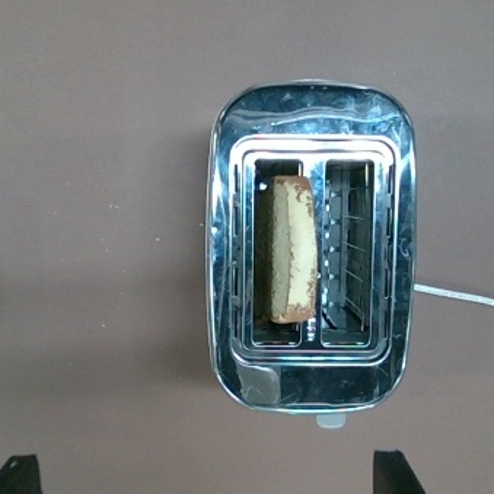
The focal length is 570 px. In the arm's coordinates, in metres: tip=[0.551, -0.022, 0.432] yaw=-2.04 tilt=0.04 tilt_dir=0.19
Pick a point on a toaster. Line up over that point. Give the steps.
Toaster: pixel (334, 363)
Spot straight below the gripper: (235, 306)
Gap right in the picture ≈ 0.074 m
Gap up in the picture ≈ -0.042 m
Picture right, in the arm's axes = (cos(yaw), sin(yaw)) = (cos(-2.04), sin(-2.04)) = (-0.452, -0.892)
Picture up, in the arm's axes = (-sin(yaw), cos(yaw)) = (0.892, -0.452)
Move = gap right × picture right + gap up × picture up = 0.074 × (-0.452, -0.892) + (-0.042) × (0.892, -0.452) = (-0.071, -0.047) m
Goal = tip + move = (0.551, -0.022) + (-0.071, -0.047) = (0.480, -0.069) m
Distance to move = √((-0.071)² + (-0.047)²) = 0.085 m
Lined up to begin with (within 0.02 m)? 0.085 ≥ 0.02, so no
